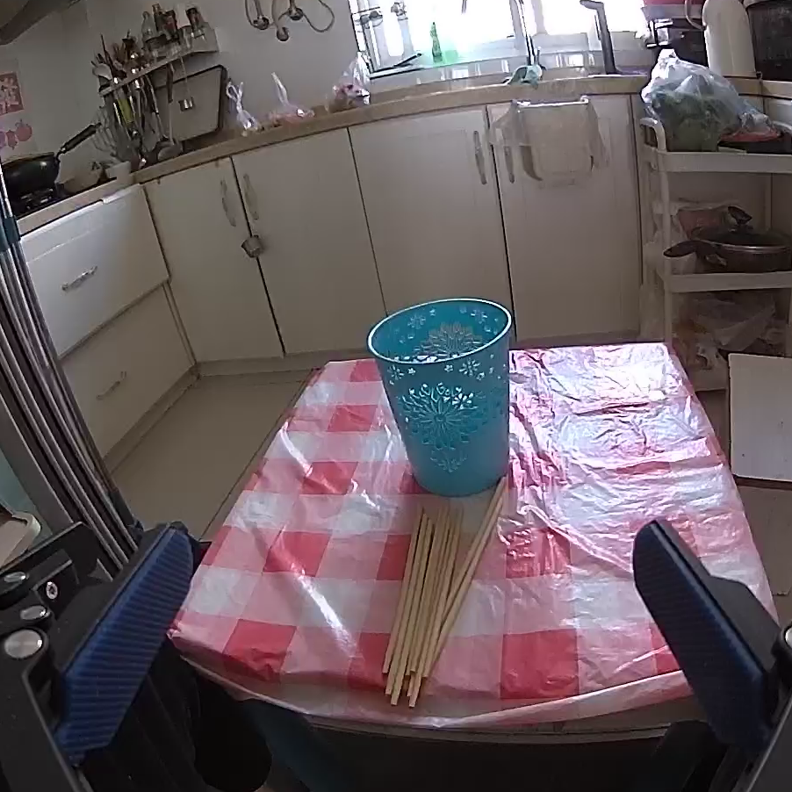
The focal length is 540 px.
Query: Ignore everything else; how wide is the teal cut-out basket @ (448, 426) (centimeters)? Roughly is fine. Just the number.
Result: 11
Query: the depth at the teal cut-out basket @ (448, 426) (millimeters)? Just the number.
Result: 465
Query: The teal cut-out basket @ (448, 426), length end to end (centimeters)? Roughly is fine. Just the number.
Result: 19
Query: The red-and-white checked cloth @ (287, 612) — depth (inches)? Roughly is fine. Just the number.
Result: 16
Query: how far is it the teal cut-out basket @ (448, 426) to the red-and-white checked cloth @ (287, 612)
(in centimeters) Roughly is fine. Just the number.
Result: 21
